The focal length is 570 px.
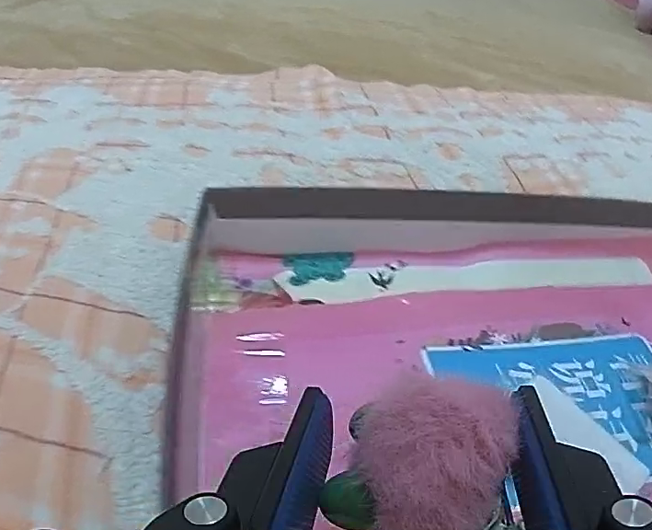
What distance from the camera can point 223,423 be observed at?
0.677ft

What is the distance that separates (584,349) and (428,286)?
0.271ft

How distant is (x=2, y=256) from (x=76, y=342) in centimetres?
8.4

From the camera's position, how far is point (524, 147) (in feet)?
1.333

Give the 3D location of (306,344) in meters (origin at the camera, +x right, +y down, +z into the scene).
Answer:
(-0.009, 0.034, 0.243)

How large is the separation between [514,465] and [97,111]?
16.38 inches

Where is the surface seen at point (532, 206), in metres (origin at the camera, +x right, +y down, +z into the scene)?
(0.112, -0.032, 0.293)

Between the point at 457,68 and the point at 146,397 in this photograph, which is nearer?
the point at 146,397

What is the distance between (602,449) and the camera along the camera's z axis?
18.8cm

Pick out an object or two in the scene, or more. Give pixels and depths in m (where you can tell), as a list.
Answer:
- soft pink pom-pom clip (431, 451): 0.092 m
- blue card (481, 369)

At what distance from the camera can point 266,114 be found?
422 mm

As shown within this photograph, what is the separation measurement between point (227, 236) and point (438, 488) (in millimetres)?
211

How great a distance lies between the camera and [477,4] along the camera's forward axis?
0.989 metres

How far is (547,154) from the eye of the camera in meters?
0.404

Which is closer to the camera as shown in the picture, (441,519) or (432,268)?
(441,519)

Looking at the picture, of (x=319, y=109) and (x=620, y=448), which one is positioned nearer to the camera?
(x=620, y=448)

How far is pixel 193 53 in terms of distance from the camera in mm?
539

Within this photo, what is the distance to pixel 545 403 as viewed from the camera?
205mm
